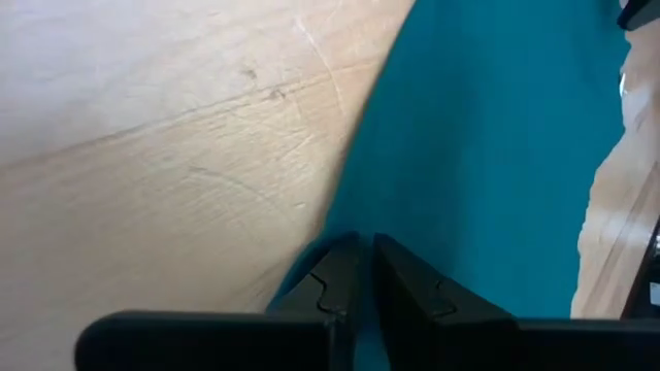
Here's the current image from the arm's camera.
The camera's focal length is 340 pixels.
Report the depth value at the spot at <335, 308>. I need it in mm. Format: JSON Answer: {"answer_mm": 60}
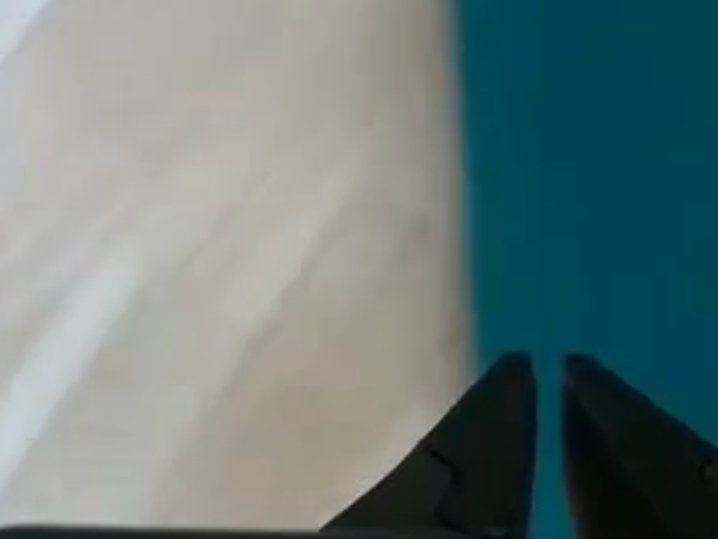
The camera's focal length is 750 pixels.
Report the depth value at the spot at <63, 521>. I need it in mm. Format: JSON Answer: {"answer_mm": 212}
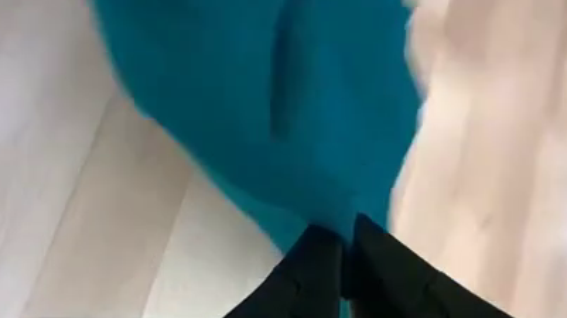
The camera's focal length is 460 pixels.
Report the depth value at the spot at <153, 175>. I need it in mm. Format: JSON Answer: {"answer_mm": 221}
